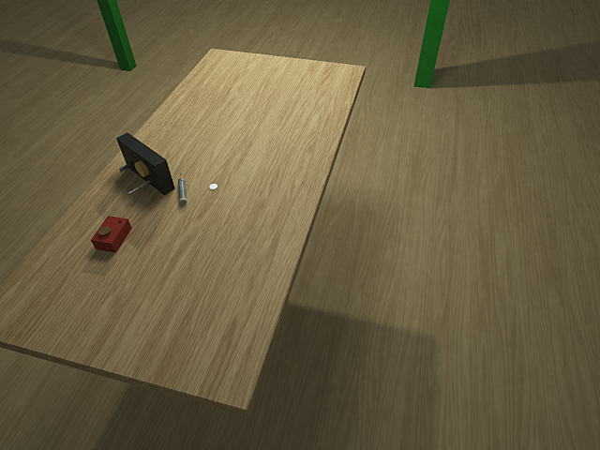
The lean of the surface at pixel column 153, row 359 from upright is 90 deg.
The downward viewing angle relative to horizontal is 47 deg.
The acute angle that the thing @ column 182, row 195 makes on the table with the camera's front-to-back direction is 13 deg.
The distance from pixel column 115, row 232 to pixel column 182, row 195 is 18 cm.
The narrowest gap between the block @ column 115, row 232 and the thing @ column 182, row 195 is 12 cm.
